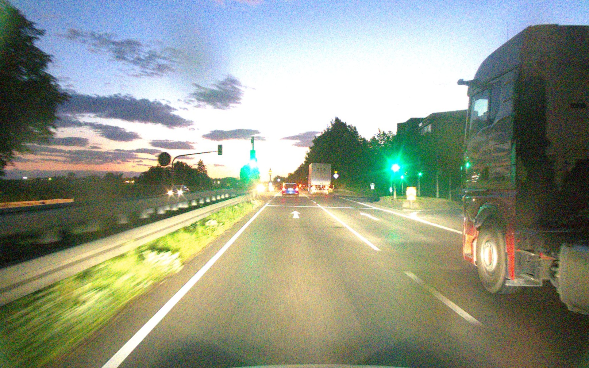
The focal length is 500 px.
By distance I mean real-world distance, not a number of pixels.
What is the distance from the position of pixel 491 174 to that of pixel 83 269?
18.9 ft

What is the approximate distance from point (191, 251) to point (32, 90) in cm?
2193

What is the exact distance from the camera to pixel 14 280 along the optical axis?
14.6 feet

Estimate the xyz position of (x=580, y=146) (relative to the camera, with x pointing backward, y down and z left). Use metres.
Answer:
(-5.82, -0.38, -3.31)

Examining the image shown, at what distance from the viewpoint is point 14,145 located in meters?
27.2

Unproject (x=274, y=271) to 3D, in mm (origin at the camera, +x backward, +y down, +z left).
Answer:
(-8537, 1488, 430)

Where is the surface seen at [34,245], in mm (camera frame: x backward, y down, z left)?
(-5874, 730, 3139)

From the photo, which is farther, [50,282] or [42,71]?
[42,71]

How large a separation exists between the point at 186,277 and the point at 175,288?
0.78 m

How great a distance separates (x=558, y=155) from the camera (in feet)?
19.1

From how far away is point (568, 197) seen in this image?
19.1 ft

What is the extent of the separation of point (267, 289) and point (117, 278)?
2036 mm

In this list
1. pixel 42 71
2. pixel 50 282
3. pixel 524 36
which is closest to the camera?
pixel 50 282

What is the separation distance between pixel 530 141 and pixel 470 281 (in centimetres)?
270

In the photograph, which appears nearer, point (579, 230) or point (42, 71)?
point (579, 230)

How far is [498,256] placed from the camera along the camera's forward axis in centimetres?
714

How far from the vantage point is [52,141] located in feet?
100.0

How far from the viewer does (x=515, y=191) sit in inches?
264

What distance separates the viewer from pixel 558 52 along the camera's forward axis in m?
5.87

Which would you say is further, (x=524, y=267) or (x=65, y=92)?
(x=65, y=92)

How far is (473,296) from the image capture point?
6861 millimetres

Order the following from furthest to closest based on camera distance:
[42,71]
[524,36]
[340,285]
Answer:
[42,71] → [340,285] → [524,36]

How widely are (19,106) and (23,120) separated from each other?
101cm
